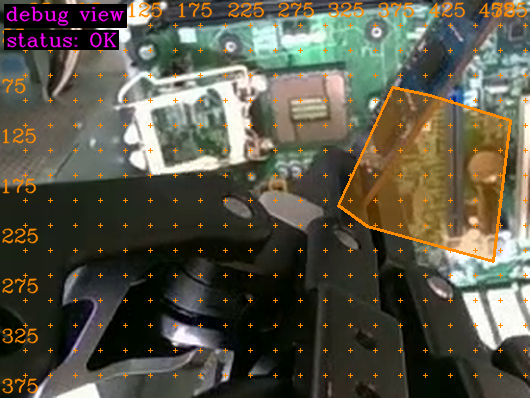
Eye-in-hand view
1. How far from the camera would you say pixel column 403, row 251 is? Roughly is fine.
approx. 5 in
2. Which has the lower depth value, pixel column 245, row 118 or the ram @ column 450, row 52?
the ram @ column 450, row 52
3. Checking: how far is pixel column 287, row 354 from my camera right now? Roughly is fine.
approx. 4 in
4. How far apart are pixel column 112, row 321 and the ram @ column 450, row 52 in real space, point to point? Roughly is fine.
approx. 3 in
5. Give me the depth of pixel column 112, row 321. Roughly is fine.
approx. 4 in
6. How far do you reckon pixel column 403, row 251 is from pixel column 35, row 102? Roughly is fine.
approx. 11 in
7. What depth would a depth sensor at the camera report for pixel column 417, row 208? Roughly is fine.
approx. 16 in
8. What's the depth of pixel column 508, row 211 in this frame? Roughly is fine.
approx. 16 in
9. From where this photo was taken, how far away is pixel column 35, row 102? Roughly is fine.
approx. 15 in
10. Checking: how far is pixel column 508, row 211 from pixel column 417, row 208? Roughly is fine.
approx. 2 in
